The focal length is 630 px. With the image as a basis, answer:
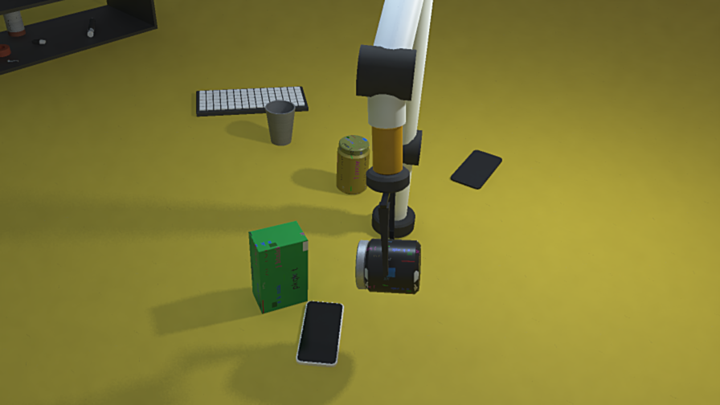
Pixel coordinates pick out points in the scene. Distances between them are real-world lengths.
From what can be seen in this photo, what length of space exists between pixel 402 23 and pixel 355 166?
55.7 cm

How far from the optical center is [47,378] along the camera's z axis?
0.990 m

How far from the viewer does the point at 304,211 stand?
1.372 m

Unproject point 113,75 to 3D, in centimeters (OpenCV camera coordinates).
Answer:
(-72.7, -37.6, 185.8)

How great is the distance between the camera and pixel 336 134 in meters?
1.646

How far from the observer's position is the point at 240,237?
4.235 feet

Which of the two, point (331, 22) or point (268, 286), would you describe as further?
point (331, 22)

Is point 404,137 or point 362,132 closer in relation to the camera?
point 404,137

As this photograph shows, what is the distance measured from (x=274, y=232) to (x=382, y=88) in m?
0.362

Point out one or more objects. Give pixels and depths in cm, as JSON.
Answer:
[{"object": "phone", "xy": [321, 334], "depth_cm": 108.1}, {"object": "box", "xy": [279, 266], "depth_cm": 107.4}, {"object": "jar", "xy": [352, 164], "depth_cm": 137.7}]

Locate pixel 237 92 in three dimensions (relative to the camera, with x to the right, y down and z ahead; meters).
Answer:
(-0.346, -0.312, 1.776)

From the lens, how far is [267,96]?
5.780 ft

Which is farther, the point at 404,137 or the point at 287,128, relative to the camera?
the point at 287,128

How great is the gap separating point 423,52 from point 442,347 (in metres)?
0.507

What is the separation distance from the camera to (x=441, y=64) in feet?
6.699

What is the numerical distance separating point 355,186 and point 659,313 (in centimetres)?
66.3

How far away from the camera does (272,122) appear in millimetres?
1542

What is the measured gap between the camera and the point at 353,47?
6.943 feet
